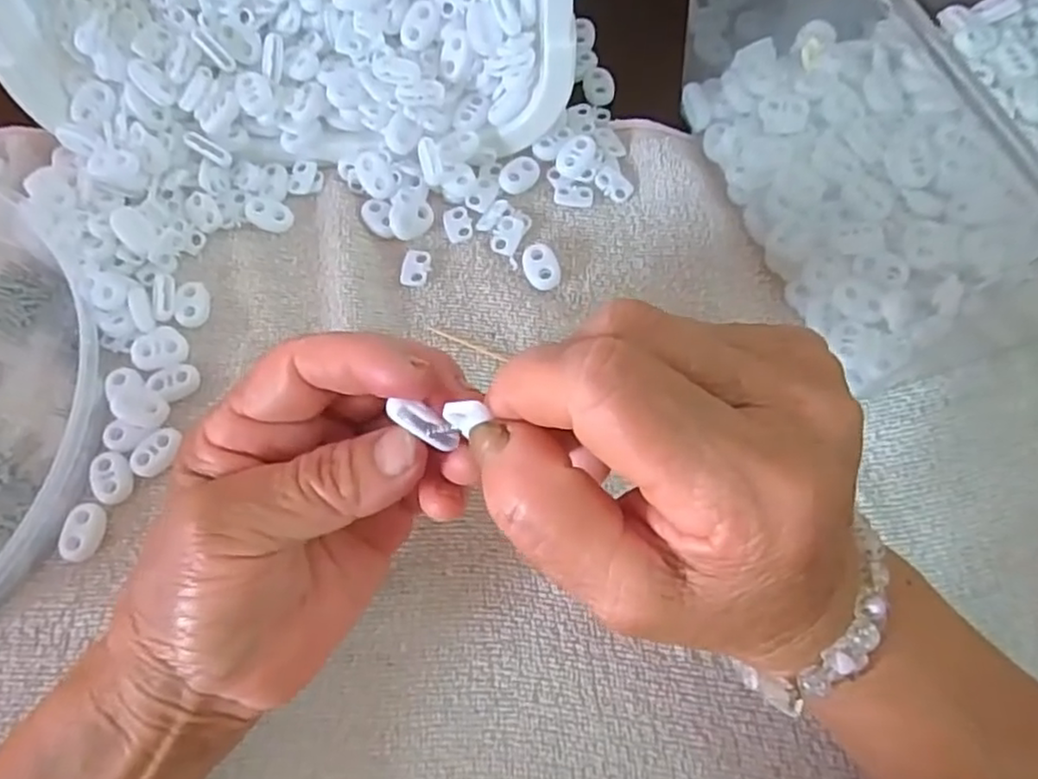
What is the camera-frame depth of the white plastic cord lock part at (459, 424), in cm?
17.7
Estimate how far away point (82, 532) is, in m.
0.263
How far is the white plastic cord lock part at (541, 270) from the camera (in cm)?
30.5
